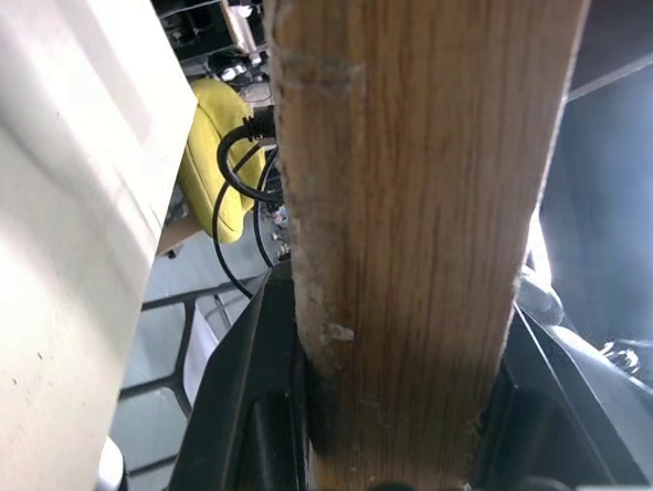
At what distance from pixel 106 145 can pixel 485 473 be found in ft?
1.047

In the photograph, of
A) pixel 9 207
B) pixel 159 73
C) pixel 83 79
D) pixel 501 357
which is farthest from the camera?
pixel 159 73

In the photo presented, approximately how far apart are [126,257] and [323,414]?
25.3 centimetres

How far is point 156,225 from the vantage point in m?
0.341

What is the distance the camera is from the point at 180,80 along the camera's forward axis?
56.6 centimetres

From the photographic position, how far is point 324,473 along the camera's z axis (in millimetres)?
73

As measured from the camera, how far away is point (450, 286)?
0.177ft

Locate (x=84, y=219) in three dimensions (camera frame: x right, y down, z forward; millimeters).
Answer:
(-140, -15, 254)

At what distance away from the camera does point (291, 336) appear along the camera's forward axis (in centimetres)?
6.7

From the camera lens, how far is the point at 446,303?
55 mm

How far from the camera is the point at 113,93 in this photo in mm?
348

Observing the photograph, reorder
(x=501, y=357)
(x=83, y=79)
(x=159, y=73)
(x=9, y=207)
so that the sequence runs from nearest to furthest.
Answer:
(x=501, y=357), (x=9, y=207), (x=83, y=79), (x=159, y=73)

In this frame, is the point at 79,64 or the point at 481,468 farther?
the point at 79,64

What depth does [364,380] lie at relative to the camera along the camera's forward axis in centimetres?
6.2

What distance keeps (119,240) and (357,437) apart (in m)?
0.256

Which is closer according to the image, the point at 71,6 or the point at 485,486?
the point at 485,486

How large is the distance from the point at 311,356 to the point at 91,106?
0.315m

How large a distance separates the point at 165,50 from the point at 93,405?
1.531 feet

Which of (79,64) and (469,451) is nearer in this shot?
(469,451)

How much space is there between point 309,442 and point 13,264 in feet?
0.597

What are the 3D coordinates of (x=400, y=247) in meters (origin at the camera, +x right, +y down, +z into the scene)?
(0.009, 0.000, 0.052)

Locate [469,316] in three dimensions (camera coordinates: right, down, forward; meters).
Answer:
(0.018, 0.009, 0.056)

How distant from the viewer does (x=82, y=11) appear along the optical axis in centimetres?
34.3
